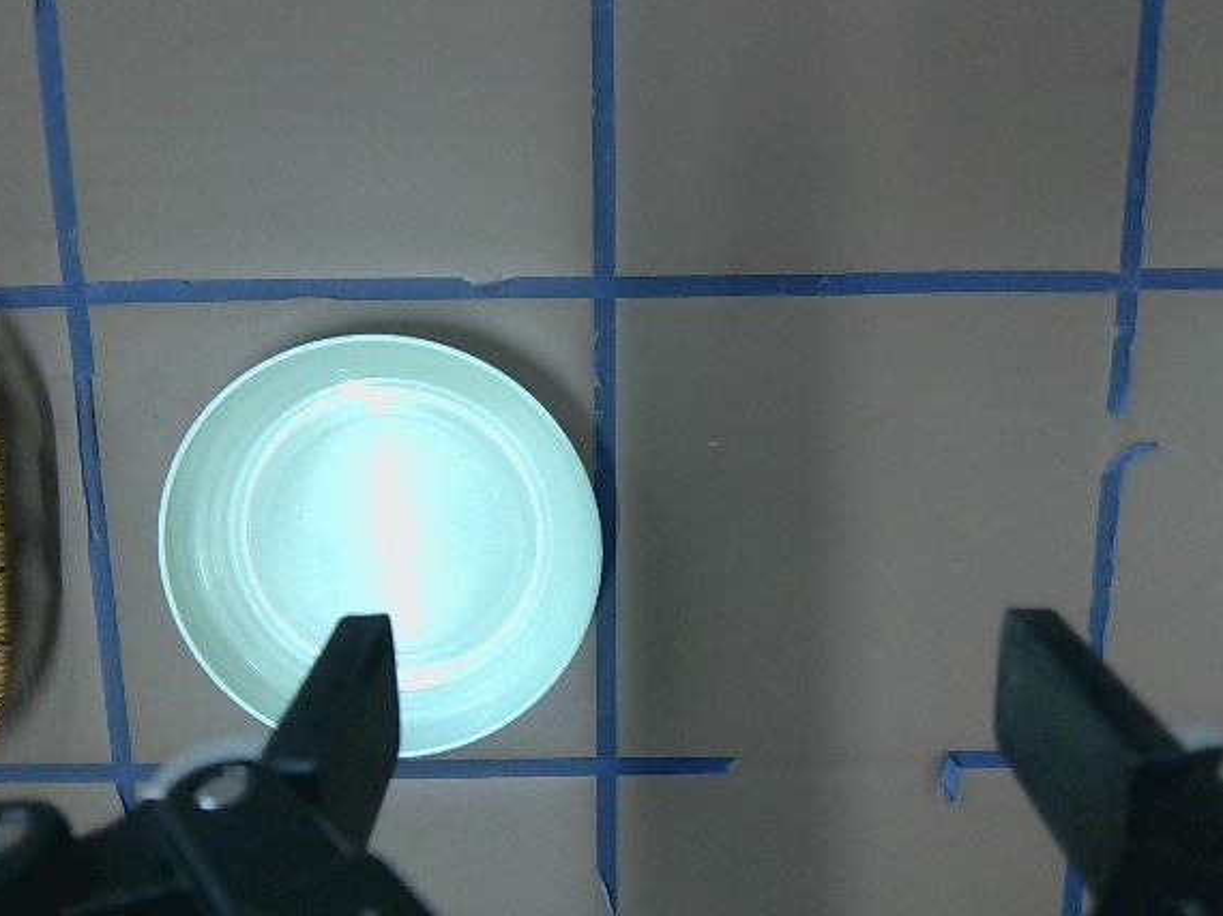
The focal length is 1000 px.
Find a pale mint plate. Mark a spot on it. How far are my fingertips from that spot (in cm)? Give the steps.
Where the fingertips would meet: pixel (694, 641), depth ≈ 15.9 cm
Pale mint plate: pixel (370, 475), depth ≈ 46.1 cm
Ahead = object depth - fingertip depth = 46.1 - 15.9 = 30.2 cm
Right of the fingertips ≈ -12.7 cm
Down from the fingertips ≈ -0.3 cm
Total distance = sqrt(ahead^2 + right^2 + down^2) = sqrt(30.2^2 + (-12.7)^2 + (-0.3)^2) = 32.8 cm
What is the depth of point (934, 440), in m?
0.468
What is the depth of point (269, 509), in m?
0.462
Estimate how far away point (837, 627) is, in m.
0.483
